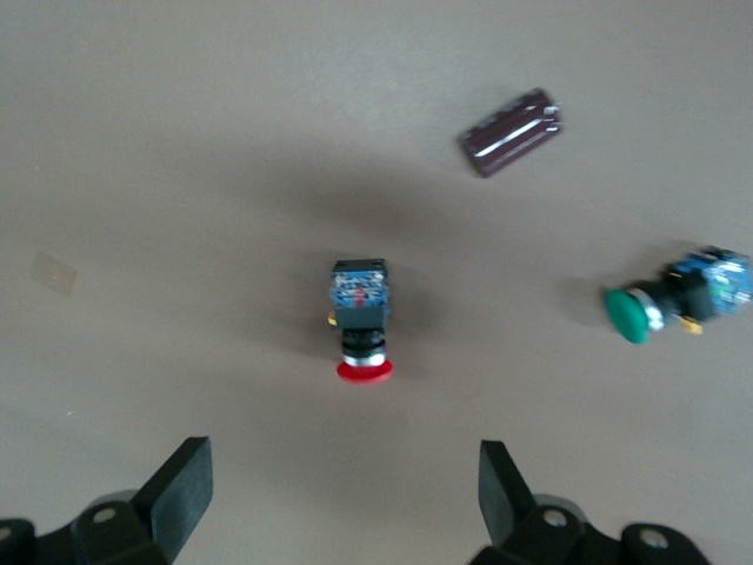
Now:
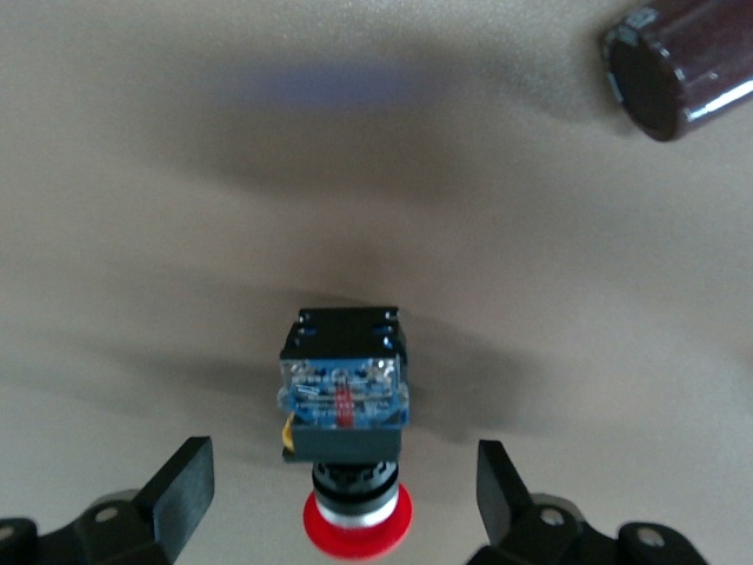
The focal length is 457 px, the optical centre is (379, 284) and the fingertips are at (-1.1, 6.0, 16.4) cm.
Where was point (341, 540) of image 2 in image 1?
[356, 374]
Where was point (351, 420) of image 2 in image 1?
[362, 302]
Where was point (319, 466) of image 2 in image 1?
[346, 333]
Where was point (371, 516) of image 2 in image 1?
[371, 359]
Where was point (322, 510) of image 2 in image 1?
[346, 358]
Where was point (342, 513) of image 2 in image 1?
[357, 357]
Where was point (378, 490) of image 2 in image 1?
[375, 345]
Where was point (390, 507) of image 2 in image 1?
[380, 360]
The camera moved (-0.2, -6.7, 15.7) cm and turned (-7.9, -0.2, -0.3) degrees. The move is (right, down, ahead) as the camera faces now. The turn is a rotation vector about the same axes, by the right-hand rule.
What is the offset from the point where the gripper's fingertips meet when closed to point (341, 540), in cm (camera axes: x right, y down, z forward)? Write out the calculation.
Match in image 1: (356, 374)
Lens distortion: small
Corrected for the turn = (356, 374) rotated by (7.9, 0.2, 0.3) degrees = (358, 310)
Shift in y = 310 − 540 = -230 px
Pixels from centre = 310 − 284 = 26 px
Depth = (focal length × move down − pixels from centre × move ahead) / shift = (457 × (-6.7) − 26 × 15.7) / (-230) = (-3061.9 − 408.2) / (-230) = -3470.1 / (-230) = 15.1 cm
Right of the camera = (x − centre x) × depth / focal length = (341 − 379) × 15.1 / 457 = -1.3 cm
Down from the camera = (y − centre y) × depth / focal length = (540 − 284) × 15.1 / 457 = 8.5 cm
From the fingertips = (right, down, depth) − fingertips = (-1.3, 8.5, 15.1) − (-1.1, 6.0, 16.4) = (-0.2, 2.5, -1.3) cm
Is that point where the fingertips would close? no
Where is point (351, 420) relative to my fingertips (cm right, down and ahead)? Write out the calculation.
Match in image 1: (362, 302)
Lens distortion: small
Corrected for the turn = (362, 302) rotated by (7.9, 0.2, 0.3) degrees = (364, 239)
Shift in y = 239 − 420 = -181 px
Pixels from centre = 239 − 284 = -45 px
Depth = (focal length × move down − pixels from centre × move ahead) / shift = (457 × (-6.7) − (-45) × 15.7) / (-181) = (-3061.9 − (-706.5)) / (-181) = -2355.4 / (-181) = 13.0 cm
Right of the camera = (x − centre x) × depth / focal length = (351 − 379) × 13.0 / 457 = -0.8 cm
Down from the camera = (y − centre y) × depth / focal length = (420 − 284) × 13.0 / 457 = 3.9 cm
From the fingertips = (right, down, depth) − fingertips = (-0.8, 3.9, 13.0) − (-1.1, 6.0, 16.4) = (0.3, -2.1, -3.4) cm
Is that point where the fingertips would close? no
